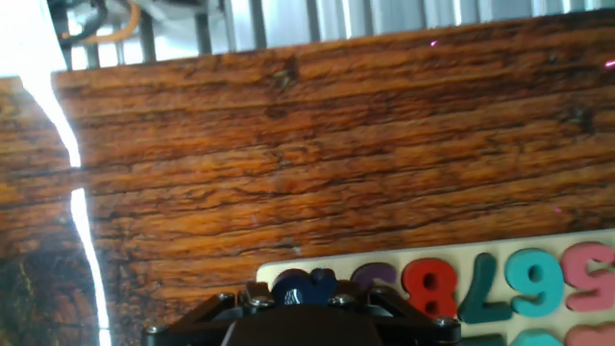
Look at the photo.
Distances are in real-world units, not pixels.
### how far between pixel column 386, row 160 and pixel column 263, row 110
9.6 cm.

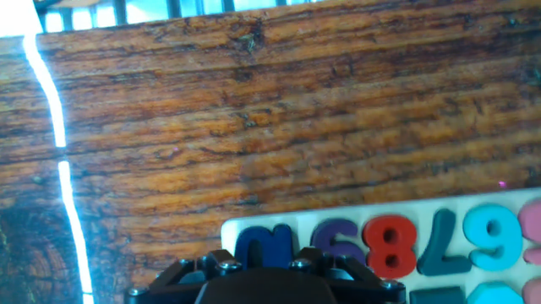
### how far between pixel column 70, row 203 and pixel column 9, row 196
4.6 cm.

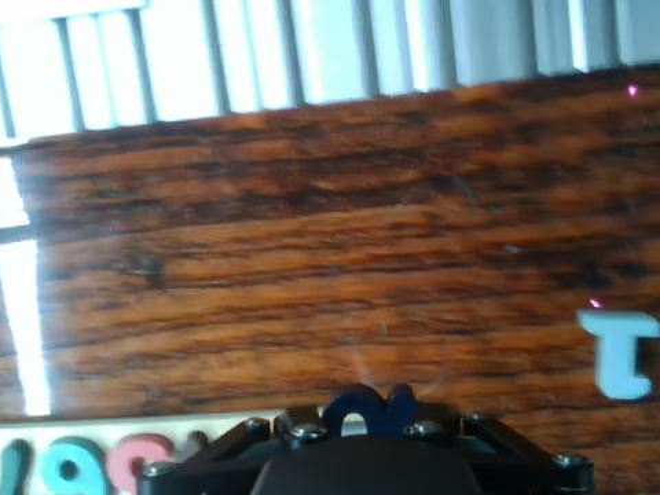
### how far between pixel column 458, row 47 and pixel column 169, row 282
19.8 cm.

